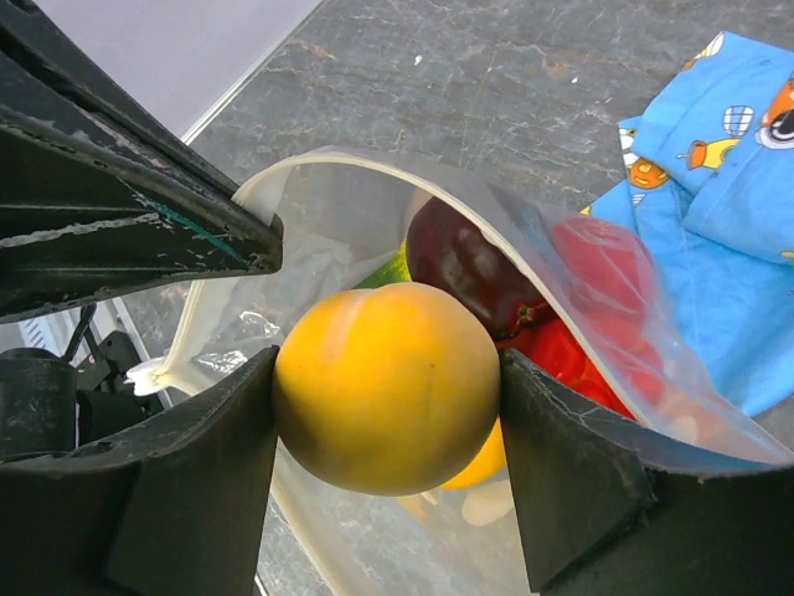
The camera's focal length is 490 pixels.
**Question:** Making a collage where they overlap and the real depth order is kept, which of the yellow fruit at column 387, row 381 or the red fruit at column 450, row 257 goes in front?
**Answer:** the yellow fruit

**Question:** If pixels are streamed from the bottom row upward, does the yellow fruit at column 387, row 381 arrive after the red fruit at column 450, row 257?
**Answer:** no

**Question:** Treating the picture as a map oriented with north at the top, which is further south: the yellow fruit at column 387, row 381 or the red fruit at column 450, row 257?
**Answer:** the yellow fruit

